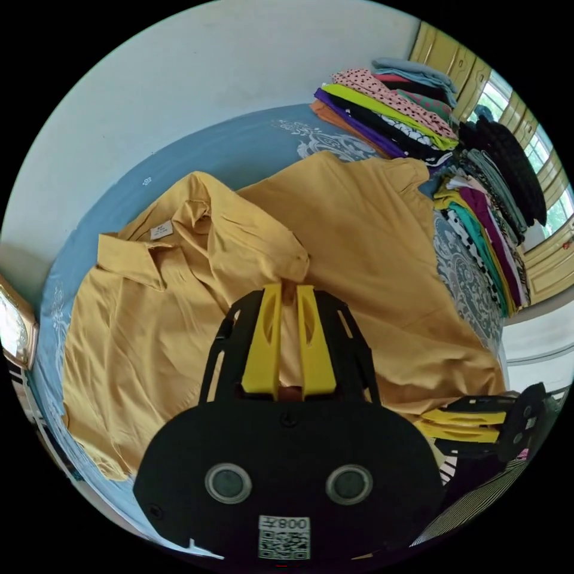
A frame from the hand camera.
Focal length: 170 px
distance from camera to the point at column 142, row 314?
=> It's about 17.8 centimetres away.
What is the distance between the camera and the point at column 372, row 266?
=> Somewhere near 21.7 centimetres.
Work out how far the point at column 340, row 378 is from the camera's viewpoint.
=> 6.4 centimetres from the camera.
Which is at less depth: the point at column 352, row 253 or the point at column 173, row 347?
=> The point at column 173, row 347 is closest.
For this image, determine the depth of the point at column 317, row 363.
=> Estimated at 7.1 centimetres.
Find the distance between the point at column 352, row 253 and the point at column 317, row 363.
=> roughly 18.6 centimetres
